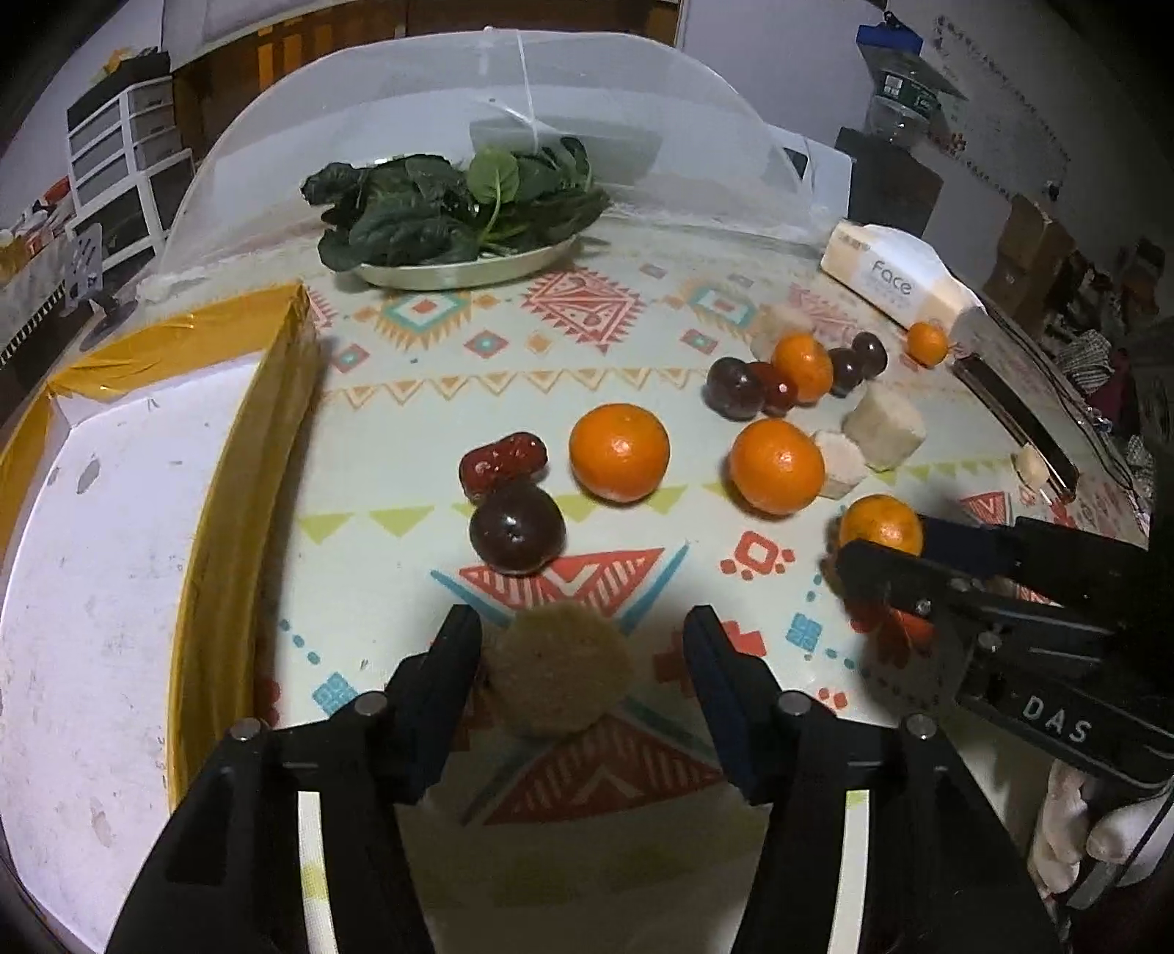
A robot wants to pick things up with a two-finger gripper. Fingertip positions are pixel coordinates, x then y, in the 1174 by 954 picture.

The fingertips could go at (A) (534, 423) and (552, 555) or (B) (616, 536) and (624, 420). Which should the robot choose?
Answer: B

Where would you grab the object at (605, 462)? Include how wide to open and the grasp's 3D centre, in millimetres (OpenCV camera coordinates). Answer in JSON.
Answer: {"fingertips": [[556, 440], [656, 522]], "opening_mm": 48, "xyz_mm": [7, -6, 156]}

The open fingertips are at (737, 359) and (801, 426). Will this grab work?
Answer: Yes

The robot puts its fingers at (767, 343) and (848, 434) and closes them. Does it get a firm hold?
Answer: No

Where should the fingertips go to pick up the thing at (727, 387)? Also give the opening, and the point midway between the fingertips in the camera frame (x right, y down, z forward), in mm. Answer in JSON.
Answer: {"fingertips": [[693, 375], [803, 425]], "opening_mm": 57, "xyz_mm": [76, -45, 194]}

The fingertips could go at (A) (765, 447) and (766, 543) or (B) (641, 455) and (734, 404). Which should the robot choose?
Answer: A

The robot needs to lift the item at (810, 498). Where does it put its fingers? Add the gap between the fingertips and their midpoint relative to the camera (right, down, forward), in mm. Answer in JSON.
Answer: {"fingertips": [[688, 441], [839, 536]], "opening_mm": 70, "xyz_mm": [68, -4, 160]}

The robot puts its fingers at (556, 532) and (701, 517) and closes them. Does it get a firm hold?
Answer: No

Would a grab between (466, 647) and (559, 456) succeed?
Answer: No

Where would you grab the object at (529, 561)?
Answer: [[438, 547], [597, 541]]

